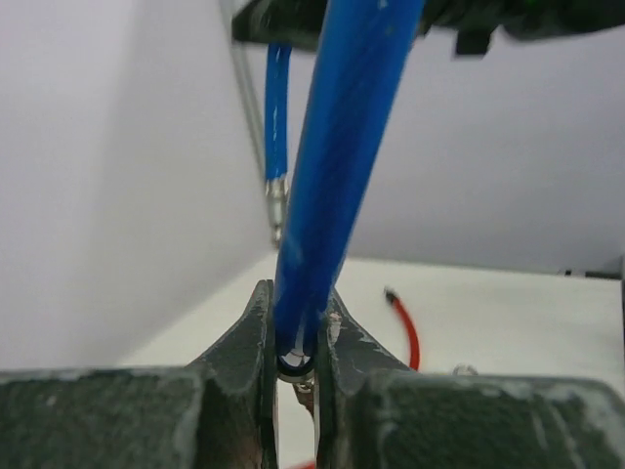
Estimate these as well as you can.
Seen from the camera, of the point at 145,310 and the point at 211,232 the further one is the point at 211,232.
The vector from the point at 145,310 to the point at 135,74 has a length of 43.2 centimetres.
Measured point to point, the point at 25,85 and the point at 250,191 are 50.4 centimetres apart.
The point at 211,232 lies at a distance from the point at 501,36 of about 65.5 centimetres.
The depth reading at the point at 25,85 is 60.7 centimetres.
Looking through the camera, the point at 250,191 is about 101.6 centimetres away.
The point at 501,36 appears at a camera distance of 68.1 centimetres.
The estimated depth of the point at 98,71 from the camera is 69.5 centimetres.
